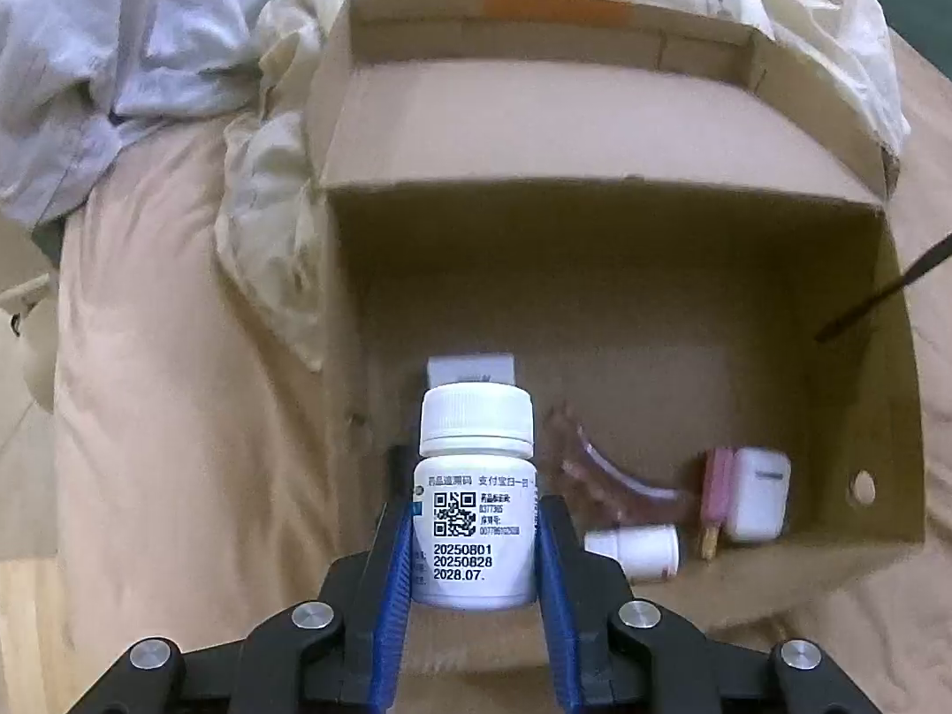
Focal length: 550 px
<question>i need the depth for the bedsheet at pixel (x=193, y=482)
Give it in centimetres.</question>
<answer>Depth: 28.2cm.</answer>
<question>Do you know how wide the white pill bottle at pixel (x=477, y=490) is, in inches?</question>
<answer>I'd put it at 1.0in.</answer>
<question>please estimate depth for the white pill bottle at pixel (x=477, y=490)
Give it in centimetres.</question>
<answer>Depth: 10.5cm.</answer>
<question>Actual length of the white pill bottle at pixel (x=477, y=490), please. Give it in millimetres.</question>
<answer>It comes to about 46mm.</answer>
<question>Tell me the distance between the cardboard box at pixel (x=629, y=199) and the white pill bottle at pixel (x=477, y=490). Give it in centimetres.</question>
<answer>Around 16.3cm, point to point.</answer>
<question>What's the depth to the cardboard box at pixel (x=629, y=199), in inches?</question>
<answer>The camera is 8.6in from the cardboard box at pixel (x=629, y=199).</answer>
